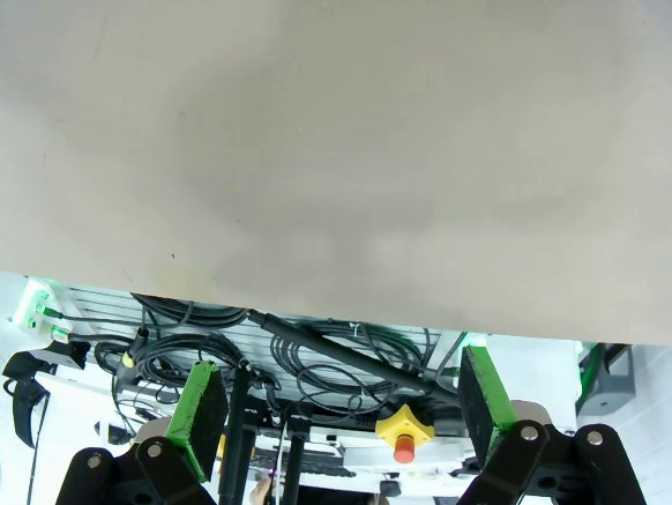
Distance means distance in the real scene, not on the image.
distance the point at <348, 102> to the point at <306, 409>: 72.1cm
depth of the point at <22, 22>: 13.8cm
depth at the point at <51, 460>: 179.8cm
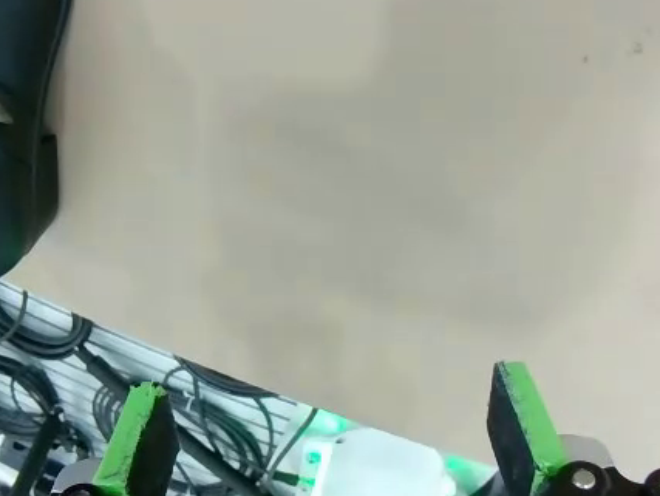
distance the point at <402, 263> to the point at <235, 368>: 14.4cm
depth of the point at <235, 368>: 36.9cm
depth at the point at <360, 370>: 34.9cm
